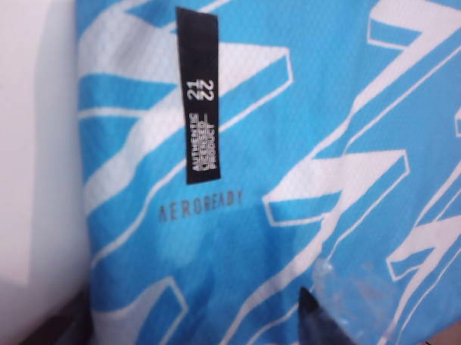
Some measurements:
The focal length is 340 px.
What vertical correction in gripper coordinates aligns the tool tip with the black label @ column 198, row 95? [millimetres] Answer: In gripper coordinates, the vertical correction needed to align with the black label @ column 198, row 95 is 47 mm up.
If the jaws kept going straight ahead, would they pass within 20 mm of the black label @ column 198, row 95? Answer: No.
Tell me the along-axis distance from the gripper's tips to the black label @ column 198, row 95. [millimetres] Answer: The axial distance from the jaws to the black label @ column 198, row 95 is 37 mm.
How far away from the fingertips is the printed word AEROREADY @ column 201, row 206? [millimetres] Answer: From the end effector fingertips to the printed word AEROREADY @ column 201, row 206 it is 29 mm.
